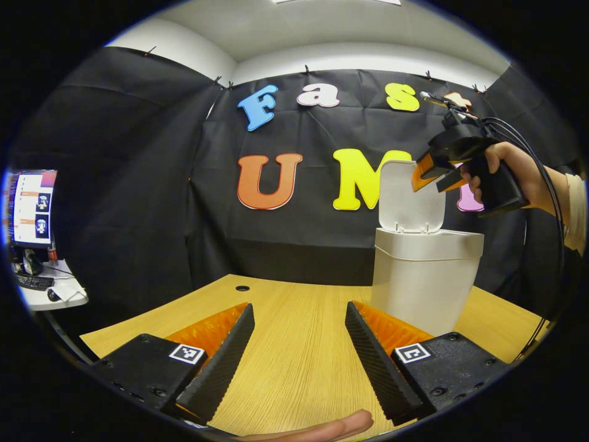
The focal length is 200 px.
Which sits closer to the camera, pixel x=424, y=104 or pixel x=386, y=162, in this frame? pixel x=386, y=162
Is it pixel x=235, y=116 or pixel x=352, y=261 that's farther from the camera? pixel x=235, y=116
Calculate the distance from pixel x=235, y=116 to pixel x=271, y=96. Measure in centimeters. 22.7
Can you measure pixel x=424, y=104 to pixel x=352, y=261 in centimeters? 96.3
